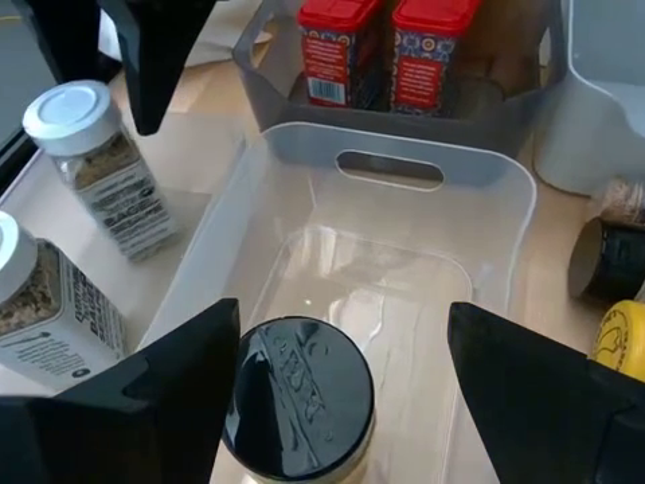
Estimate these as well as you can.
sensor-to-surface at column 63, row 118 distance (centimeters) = 20.4
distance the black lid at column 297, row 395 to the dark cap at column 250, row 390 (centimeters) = 1.3
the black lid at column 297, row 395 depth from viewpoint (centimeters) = 11.5
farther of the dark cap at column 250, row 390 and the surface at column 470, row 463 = surface at column 470, row 463
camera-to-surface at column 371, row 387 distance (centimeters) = 11.6
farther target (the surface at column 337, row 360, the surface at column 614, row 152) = surface at column 614, row 152
